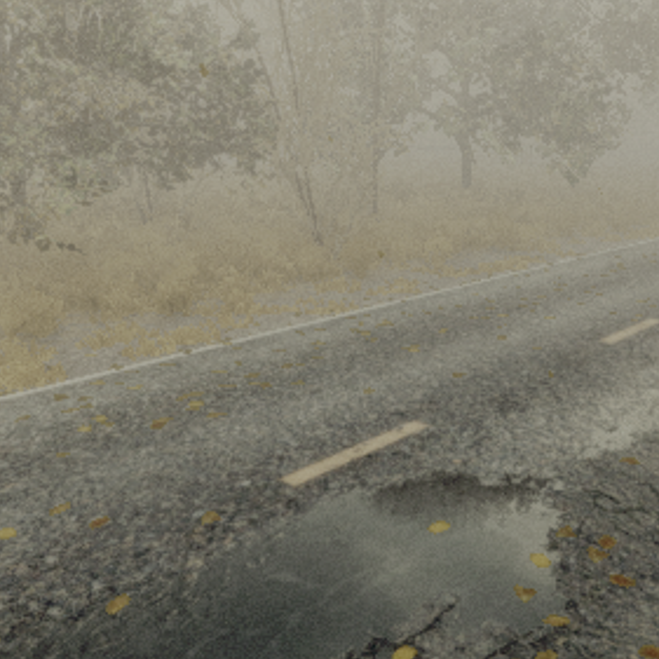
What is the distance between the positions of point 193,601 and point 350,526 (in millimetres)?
1128

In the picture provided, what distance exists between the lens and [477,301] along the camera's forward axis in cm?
1121

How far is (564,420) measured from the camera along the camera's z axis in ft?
21.2

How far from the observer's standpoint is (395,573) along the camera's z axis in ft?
14.2

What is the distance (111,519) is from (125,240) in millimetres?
11556

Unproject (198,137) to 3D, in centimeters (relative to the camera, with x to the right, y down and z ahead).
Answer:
(-255, -391, 1728)

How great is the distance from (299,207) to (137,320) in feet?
31.0

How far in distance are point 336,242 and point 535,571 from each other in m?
12.4

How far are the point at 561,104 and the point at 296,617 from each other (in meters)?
18.7

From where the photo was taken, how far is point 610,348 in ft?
27.9

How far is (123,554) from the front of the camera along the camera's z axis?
15.5 feet

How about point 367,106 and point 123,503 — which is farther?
point 367,106

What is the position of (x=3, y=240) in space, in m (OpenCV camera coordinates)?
(-6.00, -1.55, 16.21)

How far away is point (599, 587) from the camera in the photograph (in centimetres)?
409

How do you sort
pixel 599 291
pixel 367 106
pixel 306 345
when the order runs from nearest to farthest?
1. pixel 306 345
2. pixel 599 291
3. pixel 367 106

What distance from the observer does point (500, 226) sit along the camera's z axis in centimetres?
1707

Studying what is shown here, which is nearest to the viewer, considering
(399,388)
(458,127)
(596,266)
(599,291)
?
(399,388)

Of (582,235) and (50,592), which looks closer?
(50,592)

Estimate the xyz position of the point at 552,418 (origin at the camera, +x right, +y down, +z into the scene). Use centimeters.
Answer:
(202, 81, 652)

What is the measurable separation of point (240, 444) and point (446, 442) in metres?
1.67

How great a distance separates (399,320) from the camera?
1024cm

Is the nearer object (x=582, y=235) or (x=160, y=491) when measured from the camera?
(x=160, y=491)

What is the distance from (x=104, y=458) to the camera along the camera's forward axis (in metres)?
6.15
